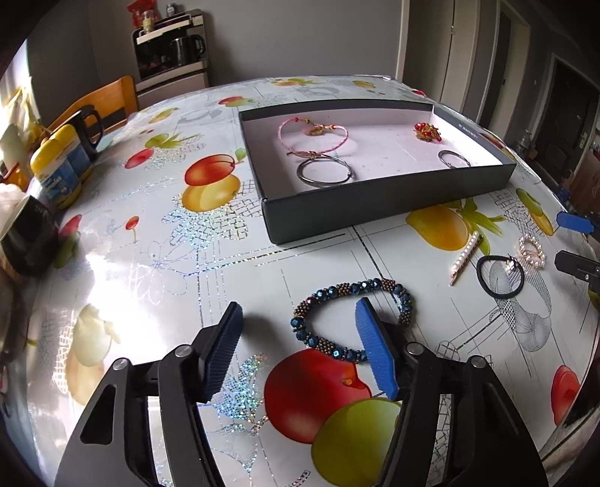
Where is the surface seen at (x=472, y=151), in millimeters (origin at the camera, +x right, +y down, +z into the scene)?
(237, -133, 232)

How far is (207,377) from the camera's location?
0.218 ft

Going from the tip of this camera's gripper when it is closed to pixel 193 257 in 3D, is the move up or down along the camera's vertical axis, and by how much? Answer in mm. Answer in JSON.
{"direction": "up", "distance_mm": 28}

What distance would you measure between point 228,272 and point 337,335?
3.07 inches

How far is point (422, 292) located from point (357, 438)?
95 millimetres

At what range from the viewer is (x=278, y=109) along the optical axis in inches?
9.09

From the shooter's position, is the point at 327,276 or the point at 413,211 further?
the point at 413,211

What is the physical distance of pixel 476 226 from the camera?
6.46 inches

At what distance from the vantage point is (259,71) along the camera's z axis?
106.2 cm

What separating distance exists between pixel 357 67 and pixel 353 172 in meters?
1.525

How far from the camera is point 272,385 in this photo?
0.102 m

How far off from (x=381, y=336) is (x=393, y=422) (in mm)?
55

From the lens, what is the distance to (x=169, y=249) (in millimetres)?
157

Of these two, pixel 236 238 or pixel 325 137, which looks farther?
pixel 325 137

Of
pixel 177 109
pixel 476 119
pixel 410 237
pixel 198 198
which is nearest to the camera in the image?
pixel 410 237

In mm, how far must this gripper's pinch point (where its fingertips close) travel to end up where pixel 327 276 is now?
26

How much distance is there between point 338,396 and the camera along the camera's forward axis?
97 millimetres

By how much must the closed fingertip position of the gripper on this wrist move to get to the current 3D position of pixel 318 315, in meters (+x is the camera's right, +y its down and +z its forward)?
(0.010, 0.003, -0.005)

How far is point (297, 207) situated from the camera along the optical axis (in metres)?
0.133

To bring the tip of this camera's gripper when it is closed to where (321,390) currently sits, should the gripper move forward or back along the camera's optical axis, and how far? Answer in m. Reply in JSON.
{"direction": "back", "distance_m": 0.031}

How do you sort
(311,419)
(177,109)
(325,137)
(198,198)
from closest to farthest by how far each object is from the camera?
(311,419), (198,198), (325,137), (177,109)

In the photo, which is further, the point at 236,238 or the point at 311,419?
the point at 236,238

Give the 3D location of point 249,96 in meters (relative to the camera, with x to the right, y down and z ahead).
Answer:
(-0.103, -0.309, 0.391)

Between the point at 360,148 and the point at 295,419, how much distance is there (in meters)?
0.248

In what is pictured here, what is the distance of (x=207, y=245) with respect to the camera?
15.8 cm

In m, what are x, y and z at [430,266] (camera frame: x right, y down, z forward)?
(0.090, 0.013, 0.142)

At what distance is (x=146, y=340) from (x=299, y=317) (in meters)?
0.099
